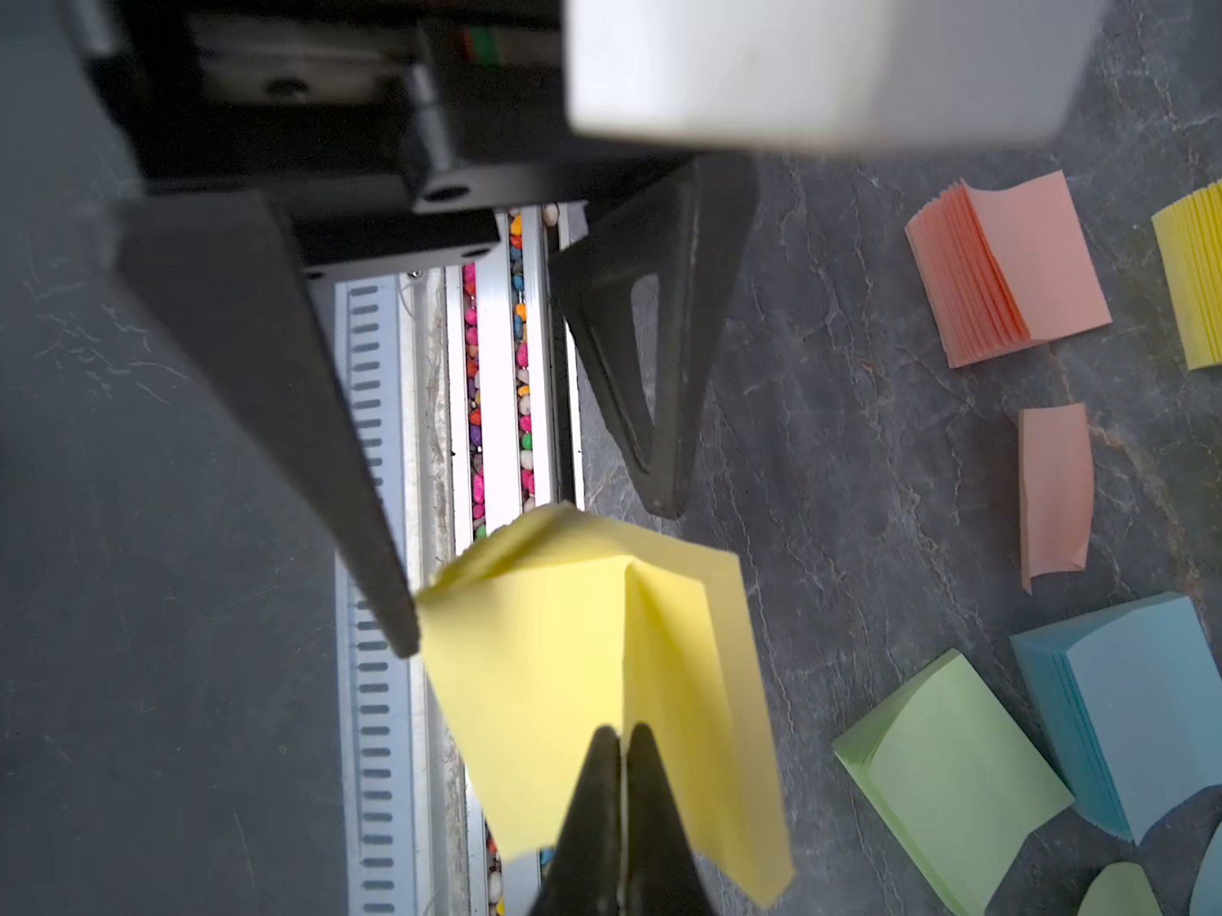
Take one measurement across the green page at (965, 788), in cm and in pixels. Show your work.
True size ≈ 7.6 cm
Edge pixels: (899, 840), (1028, 740)
Apparent size = √((1028 − 899)² + (840 − 740)²) = 163 px
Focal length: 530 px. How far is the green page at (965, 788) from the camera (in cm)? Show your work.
Depth = focal length × true size ÷ apparent size = 530 × 7.6 ÷ 163 = 24.7 cm
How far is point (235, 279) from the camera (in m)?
0.08
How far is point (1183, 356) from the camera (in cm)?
26.3
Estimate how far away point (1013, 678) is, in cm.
26.1
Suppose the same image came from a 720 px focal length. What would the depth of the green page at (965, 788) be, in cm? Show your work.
Depth = focal length × true size ÷ apparent size = 720 × 7.6 ÷ 163 = 33.6 cm
